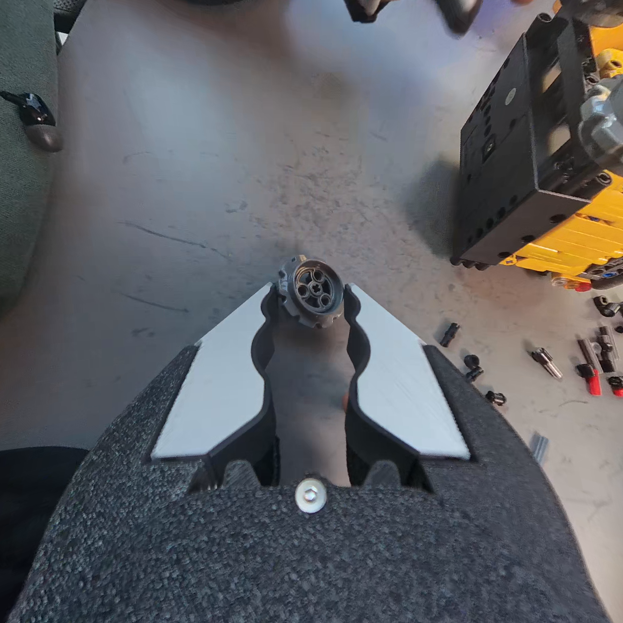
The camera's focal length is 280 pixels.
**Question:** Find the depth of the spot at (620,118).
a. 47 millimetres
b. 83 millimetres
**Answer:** b

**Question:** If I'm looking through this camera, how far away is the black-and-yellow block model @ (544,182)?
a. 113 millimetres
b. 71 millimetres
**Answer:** a

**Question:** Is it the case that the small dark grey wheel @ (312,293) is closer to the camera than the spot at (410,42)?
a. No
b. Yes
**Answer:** b

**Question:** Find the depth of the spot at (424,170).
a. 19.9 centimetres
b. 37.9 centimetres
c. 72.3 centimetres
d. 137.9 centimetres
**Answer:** a

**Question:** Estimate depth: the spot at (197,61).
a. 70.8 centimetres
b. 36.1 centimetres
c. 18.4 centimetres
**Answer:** c

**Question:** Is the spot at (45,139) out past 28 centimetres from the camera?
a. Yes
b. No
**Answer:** b

